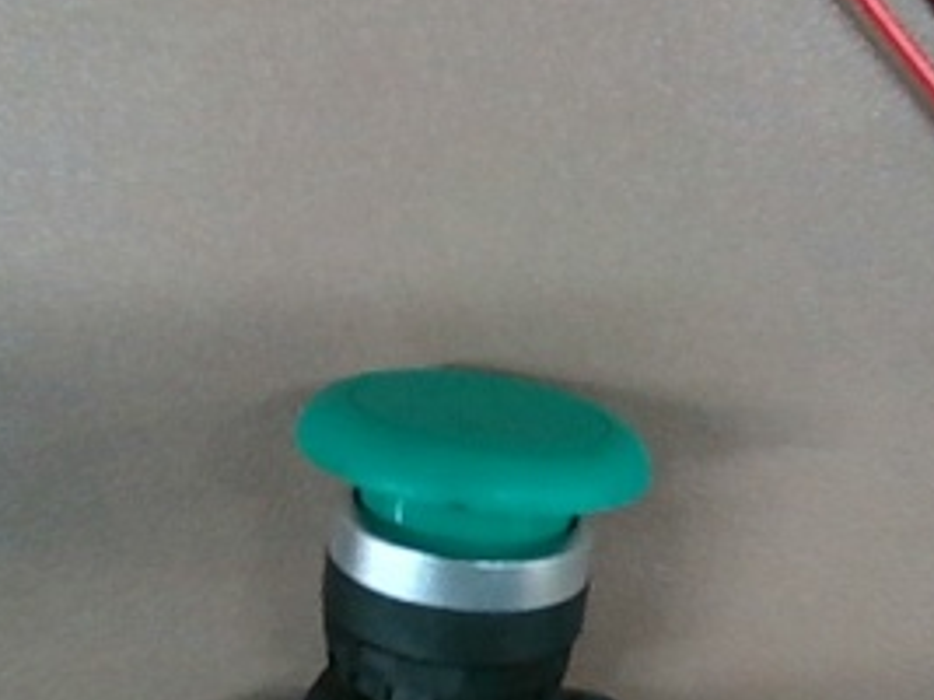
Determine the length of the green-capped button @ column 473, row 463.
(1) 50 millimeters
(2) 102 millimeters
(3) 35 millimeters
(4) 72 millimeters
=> 3
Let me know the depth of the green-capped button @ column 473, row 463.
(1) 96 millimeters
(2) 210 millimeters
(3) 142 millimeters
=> 3
